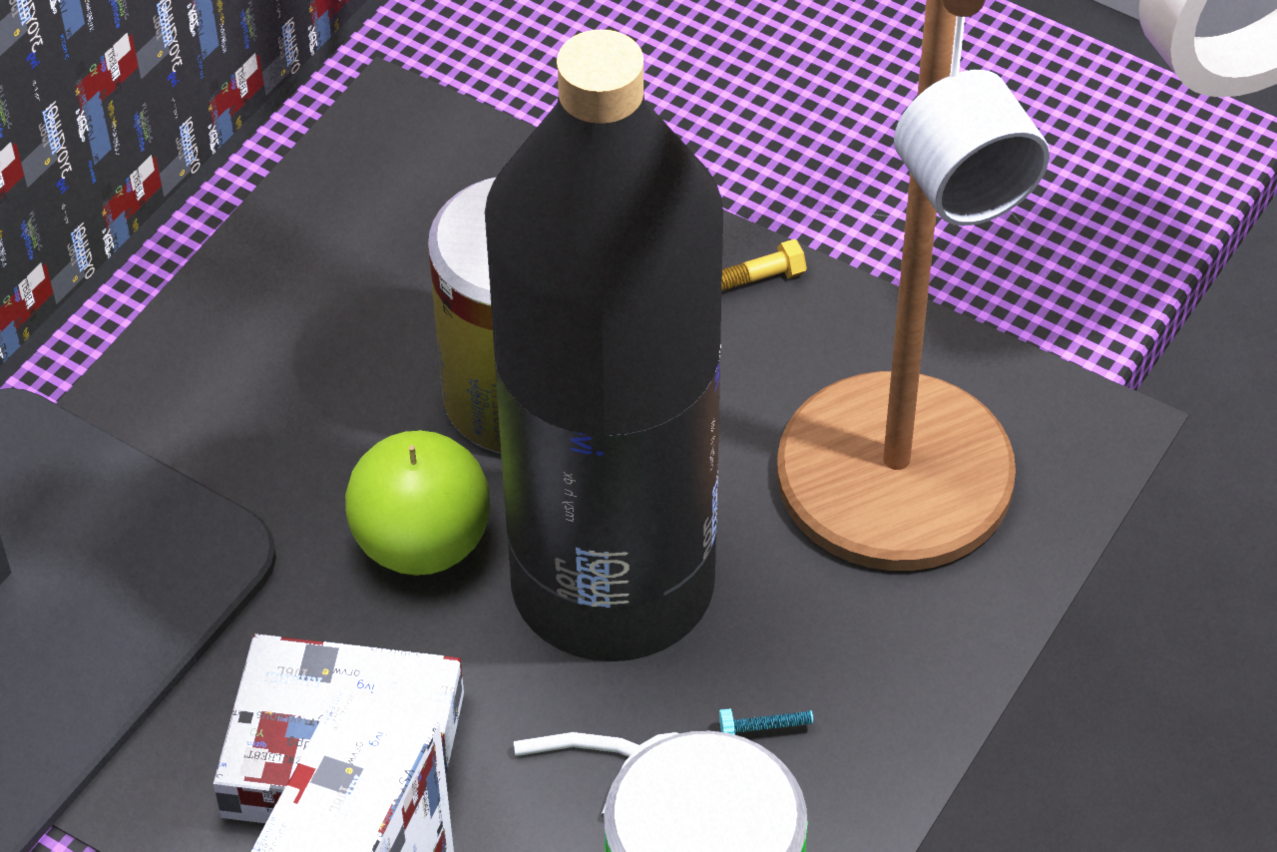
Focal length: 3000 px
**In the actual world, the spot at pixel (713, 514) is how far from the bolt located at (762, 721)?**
I'd say 9 cm.

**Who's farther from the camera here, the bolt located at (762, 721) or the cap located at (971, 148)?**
I think the bolt.

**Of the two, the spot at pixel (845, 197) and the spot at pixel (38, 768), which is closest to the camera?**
The spot at pixel (38, 768) sits closer.

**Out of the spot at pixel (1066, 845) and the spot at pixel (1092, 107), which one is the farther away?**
It's the spot at pixel (1066, 845).

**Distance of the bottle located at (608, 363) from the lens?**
The camera is 110 cm from the bottle located at (608, 363).

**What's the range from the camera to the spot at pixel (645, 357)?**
Roughly 110 cm.

